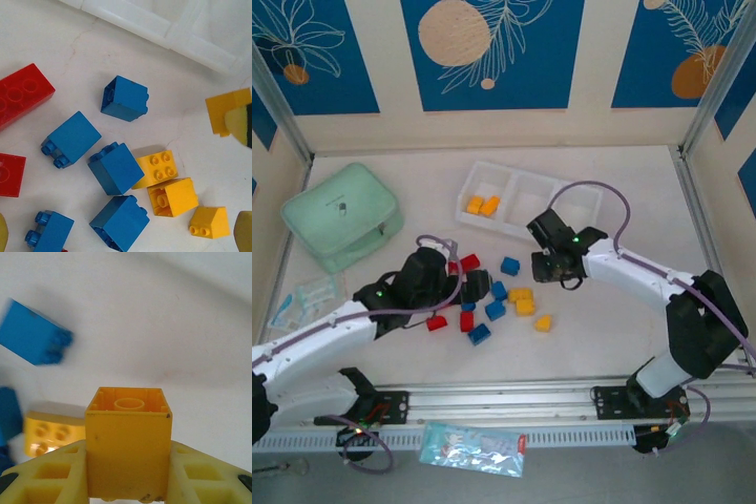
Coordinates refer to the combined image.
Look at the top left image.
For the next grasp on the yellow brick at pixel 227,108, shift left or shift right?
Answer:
right
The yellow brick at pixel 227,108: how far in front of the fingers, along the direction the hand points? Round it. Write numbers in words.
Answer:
fourteen centimetres
